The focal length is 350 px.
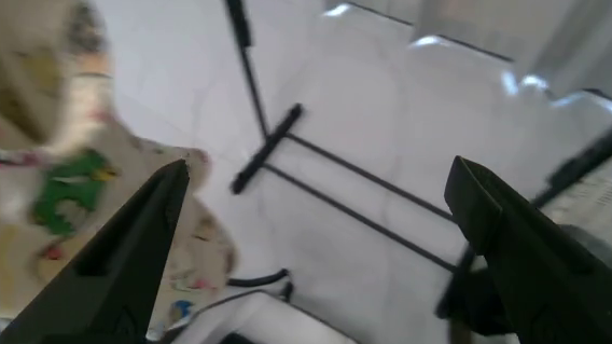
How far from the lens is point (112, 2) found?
162.2 centimetres

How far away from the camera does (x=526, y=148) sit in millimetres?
1167

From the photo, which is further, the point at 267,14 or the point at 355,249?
the point at 267,14

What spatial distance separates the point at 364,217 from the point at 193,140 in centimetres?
65.8

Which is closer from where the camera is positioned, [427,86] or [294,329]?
[294,329]

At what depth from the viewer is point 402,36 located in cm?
141.9

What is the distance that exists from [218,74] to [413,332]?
1.129 m

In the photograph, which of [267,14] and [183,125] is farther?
[267,14]

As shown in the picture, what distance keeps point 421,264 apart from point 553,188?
46.1 centimetres

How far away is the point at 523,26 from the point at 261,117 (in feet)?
3.042

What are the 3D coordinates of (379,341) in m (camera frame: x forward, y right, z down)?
(0.923, 0.196, 0.452)

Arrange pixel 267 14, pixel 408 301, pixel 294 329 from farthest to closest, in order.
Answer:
pixel 267 14 → pixel 408 301 → pixel 294 329

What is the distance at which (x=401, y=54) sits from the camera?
4.517 ft

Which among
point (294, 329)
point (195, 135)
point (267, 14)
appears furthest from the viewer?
point (267, 14)

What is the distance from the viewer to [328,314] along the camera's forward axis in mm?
961

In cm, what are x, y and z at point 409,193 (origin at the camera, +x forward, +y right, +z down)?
(110.8, 32.5, 6.9)

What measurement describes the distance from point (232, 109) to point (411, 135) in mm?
651

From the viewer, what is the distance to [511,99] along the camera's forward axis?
1255 mm

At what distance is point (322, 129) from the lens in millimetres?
1238

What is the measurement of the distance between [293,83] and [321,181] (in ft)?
1.419

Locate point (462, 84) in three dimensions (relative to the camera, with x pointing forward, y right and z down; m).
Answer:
(1.296, 0.572, -0.319)

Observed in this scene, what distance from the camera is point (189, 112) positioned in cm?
129.9

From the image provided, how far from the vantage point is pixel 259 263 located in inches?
40.57
